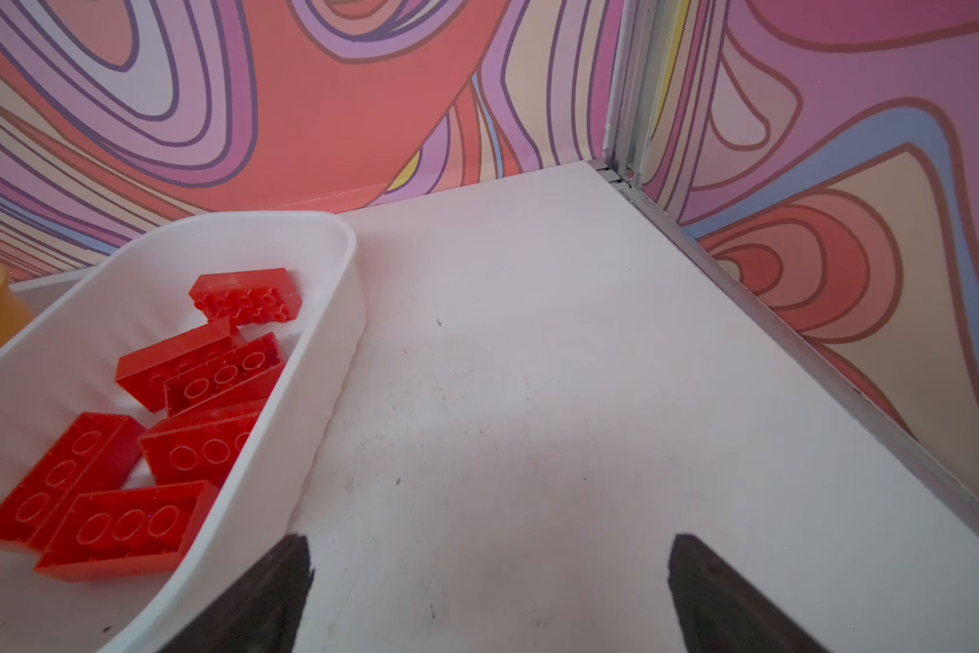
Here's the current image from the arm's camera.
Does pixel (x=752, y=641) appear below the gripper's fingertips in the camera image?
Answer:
Yes
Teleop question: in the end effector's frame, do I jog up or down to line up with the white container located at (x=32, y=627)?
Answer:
Down
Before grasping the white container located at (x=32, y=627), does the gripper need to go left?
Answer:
Yes
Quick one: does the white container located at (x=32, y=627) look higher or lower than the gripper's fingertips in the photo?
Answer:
Lower
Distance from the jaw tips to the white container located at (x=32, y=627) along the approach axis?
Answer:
About 41 millimeters
